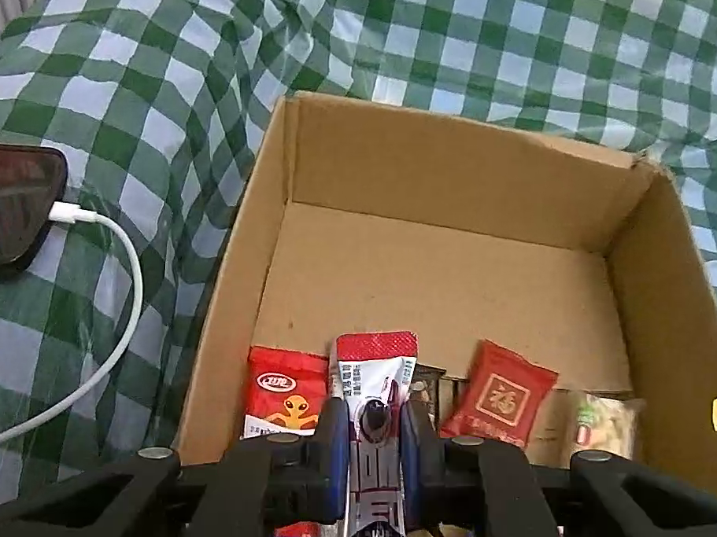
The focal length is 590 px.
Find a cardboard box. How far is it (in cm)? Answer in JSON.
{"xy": [456, 233], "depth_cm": 45.0}
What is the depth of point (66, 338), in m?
0.251
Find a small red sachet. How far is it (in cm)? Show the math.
Position in the image: (504, 392)
Opposite edges: (466, 388), (534, 419)
Apparent span = sqrt((534 - 466)**2 + (419 - 388)**2) = 75 px
Actual span ~ 4.7 cm
Distance = focal length * actual span / apparent span = 590 * 4.7 / 75 = 37.0 cm
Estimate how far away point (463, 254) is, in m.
0.437
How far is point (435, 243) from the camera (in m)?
0.440
